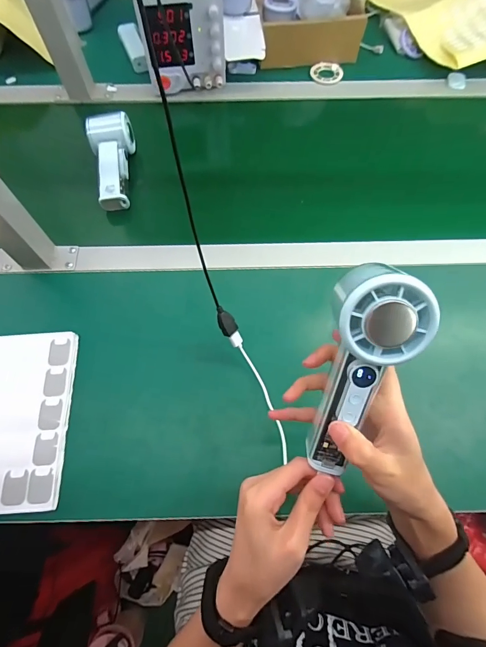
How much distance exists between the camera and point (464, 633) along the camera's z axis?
1.044ft

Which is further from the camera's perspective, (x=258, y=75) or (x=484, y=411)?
(x=258, y=75)

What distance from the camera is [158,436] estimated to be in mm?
401

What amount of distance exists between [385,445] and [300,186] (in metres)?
0.765

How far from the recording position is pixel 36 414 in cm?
39.9

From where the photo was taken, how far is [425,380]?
422 mm

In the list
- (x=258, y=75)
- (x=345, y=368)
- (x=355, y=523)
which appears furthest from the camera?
(x=258, y=75)

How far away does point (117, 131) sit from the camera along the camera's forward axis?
533mm

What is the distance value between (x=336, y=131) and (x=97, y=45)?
0.542 meters

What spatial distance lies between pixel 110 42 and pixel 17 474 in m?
0.844

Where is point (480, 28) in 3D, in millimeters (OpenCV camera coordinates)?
(423, -527, 634)

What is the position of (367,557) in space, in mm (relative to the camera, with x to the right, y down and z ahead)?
(102, 192, 291)

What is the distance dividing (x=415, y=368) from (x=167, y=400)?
299mm

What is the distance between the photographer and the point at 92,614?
0.815 metres

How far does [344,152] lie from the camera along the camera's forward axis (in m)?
0.818

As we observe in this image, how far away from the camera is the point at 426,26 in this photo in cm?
67.3

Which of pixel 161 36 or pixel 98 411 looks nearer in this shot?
pixel 98 411

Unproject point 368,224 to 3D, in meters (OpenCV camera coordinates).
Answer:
(0.298, -0.234, 0.842)

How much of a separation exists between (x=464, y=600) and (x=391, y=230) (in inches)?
27.05

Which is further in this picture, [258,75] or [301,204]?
[301,204]

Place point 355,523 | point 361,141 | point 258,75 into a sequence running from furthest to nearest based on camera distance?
point 361,141
point 258,75
point 355,523

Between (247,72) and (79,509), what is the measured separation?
0.737m

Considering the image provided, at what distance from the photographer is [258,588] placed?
0.810ft
